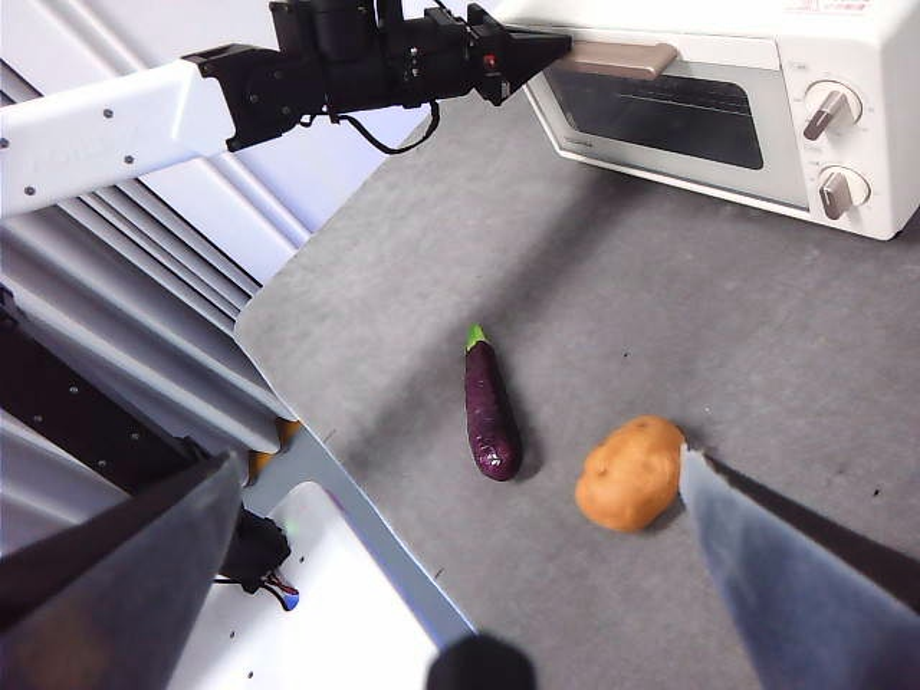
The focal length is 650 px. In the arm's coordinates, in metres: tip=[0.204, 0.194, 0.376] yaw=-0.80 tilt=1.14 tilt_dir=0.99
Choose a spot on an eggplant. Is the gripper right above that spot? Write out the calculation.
Eggplant: at (489, 407)
Spot straight below the gripper: below the image
Offset right in the image: about -0.133 m
Offset up in the image: about 0.265 m
Image right, in the arm's axes = (cos(yaw), sin(yaw)) = (cos(-0.80), sin(-0.80)) = (0.697, -0.717)
Image up, in the arm's axes = (-sin(yaw), cos(yaw)) = (0.717, 0.697)
Move = offset right * image right + offset up * image up = -0.133 * (0.697, -0.717) + 0.265 * (0.717, 0.697) = (0.097, 0.280) m
New position = tip + move = (0.204, 0.194) + (0.097, 0.280) = (0.301, 0.474) m
Distance to move = sqrt(0.097^2 + 0.280^2) = 0.296 m
Lined up (within 0.02 m)? 0.296 >= 0.02, so no
